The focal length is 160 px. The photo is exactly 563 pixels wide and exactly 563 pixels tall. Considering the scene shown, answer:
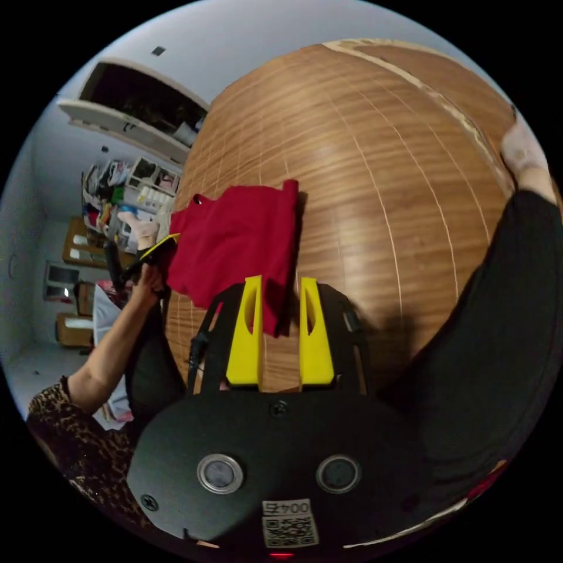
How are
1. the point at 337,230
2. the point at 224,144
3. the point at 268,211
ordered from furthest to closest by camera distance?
the point at 224,144, the point at 268,211, the point at 337,230

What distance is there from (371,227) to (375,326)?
4.62 inches

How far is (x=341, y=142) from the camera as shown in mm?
196

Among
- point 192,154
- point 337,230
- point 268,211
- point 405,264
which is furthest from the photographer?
point 192,154

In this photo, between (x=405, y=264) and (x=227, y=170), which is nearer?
(x=405, y=264)

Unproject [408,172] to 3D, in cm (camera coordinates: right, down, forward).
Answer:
(16.5, -14.8, 14.6)

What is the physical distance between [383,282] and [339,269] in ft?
0.181

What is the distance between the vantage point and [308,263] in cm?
21.5

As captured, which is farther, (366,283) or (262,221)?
(262,221)

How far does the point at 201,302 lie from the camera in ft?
0.962

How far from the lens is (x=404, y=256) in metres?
0.154

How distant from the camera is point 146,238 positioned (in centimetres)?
59.5

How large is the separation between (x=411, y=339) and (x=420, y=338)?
0.011 m

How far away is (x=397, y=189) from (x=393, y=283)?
12.1 cm

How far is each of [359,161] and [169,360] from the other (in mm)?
631

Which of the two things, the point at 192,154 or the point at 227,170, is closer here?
the point at 227,170

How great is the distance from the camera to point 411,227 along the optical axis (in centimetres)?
14.9

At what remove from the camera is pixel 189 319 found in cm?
34.8

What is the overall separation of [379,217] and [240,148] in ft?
1.259

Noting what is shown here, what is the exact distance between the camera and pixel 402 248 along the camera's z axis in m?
0.155

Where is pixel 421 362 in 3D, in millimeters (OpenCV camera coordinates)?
(153, 84, 129)

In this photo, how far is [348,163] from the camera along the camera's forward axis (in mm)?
191

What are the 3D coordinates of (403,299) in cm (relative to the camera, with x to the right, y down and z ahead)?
(13.5, 1.6, 15.4)
